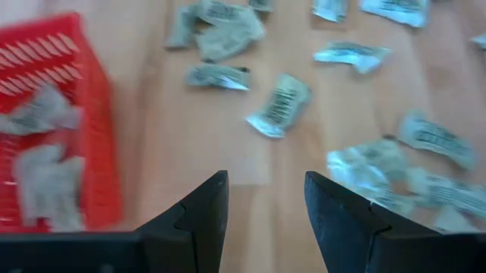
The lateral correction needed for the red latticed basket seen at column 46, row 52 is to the left.
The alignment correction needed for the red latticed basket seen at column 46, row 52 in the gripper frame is 15.7 cm left and 5.4 cm up.
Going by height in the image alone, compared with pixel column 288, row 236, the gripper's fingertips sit higher.
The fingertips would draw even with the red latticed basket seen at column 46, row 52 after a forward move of 9.4 cm.
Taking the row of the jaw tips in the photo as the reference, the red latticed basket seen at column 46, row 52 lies above it.
